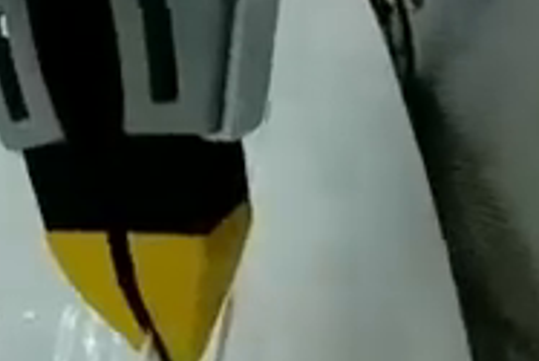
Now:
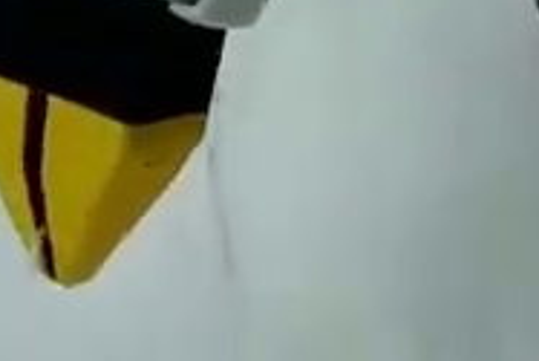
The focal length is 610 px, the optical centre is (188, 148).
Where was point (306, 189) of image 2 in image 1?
hidden
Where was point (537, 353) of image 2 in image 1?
out of view
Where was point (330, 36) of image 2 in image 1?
hidden
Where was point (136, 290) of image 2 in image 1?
out of view
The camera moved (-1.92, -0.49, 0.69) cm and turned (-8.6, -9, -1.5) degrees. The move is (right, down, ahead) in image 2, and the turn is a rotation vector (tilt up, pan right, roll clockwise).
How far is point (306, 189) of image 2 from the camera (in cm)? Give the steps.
In image 1: hidden, so can't triangulate
Estimated depth ≈ 27.3 cm
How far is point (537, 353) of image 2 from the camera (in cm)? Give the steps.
In image 1: out of view, so can't triangulate
Estimated depth ≈ 17.9 cm
